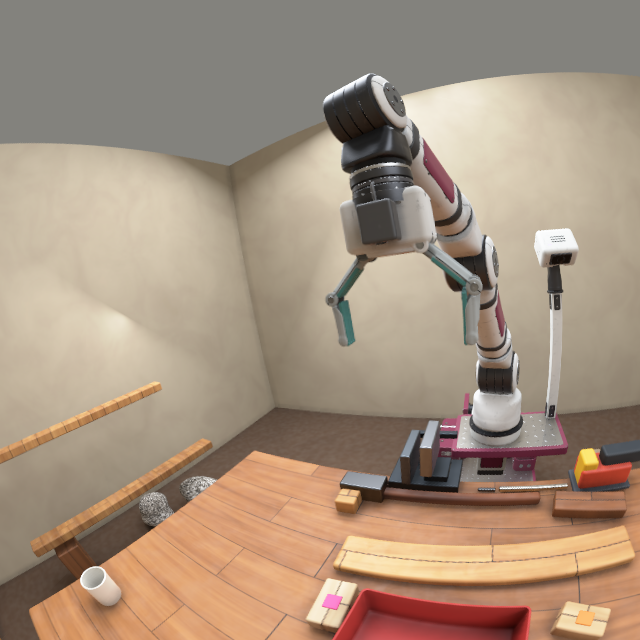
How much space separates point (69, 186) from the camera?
52.97 inches

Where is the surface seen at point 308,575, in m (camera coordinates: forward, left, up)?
(0.433, 0.023, -0.500)

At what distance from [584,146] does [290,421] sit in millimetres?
3381

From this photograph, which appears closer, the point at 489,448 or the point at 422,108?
the point at 489,448

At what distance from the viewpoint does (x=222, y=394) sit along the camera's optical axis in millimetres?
2491

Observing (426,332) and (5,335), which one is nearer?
(5,335)

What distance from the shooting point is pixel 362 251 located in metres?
0.272

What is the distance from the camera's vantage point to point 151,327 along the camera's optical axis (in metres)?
1.947

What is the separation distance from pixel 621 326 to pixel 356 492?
7.403ft

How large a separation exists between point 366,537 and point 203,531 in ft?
1.306

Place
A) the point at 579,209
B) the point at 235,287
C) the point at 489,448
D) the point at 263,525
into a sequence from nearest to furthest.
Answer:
the point at 263,525 < the point at 489,448 < the point at 579,209 < the point at 235,287

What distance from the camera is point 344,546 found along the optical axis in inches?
18.90

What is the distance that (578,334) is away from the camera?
1.571 metres

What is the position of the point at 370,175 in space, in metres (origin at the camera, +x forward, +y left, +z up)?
(0.242, -0.045, 0.129)

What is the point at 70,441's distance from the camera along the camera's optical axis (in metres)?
1.291

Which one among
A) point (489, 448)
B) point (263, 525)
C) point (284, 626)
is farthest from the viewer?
point (489, 448)

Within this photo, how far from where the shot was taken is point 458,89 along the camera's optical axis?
5.137 feet

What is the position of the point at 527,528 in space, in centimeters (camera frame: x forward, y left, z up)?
(39.7, -42.4, -42.6)

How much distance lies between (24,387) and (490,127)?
134.91 inches

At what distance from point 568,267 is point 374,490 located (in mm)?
1980

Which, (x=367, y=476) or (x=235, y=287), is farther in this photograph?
(x=235, y=287)

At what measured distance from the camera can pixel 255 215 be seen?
105.05 inches

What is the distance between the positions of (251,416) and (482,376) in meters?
2.486
